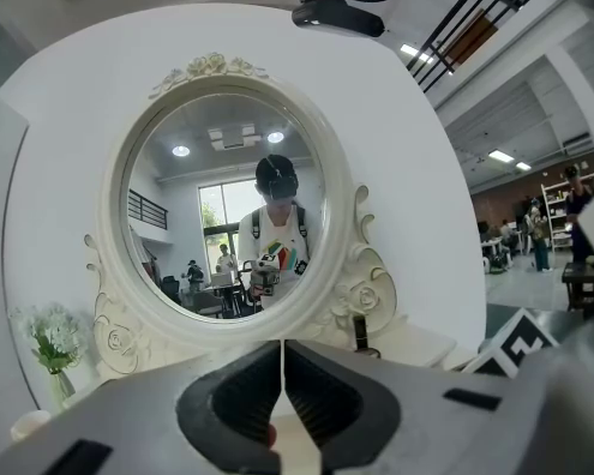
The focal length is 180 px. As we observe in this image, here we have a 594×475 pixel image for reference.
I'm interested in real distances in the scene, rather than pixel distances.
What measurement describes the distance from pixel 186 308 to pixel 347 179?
0.425 metres

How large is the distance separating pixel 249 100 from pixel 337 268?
0.470m

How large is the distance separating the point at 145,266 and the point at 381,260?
503mm

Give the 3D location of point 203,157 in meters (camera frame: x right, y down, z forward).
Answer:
(-0.221, -0.196, 0.383)

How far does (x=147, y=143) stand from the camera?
34.2cm

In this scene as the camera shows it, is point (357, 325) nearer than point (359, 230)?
Yes

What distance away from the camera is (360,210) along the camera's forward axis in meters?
0.362

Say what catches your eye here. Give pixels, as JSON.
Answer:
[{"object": "oval mirror", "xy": [241, 204]}]

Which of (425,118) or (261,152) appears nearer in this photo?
(261,152)

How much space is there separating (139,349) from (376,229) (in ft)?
1.913

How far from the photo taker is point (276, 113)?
16.15 inches

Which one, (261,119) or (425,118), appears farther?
(425,118)

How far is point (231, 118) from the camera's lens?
1.309 ft

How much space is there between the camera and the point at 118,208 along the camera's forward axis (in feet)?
0.925

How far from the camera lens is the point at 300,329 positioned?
30.7 cm

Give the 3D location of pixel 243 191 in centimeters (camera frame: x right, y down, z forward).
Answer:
(-12.2, -10.7, 39.3)

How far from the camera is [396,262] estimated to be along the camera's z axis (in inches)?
16.74

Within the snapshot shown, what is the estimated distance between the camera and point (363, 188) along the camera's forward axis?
14.32 inches
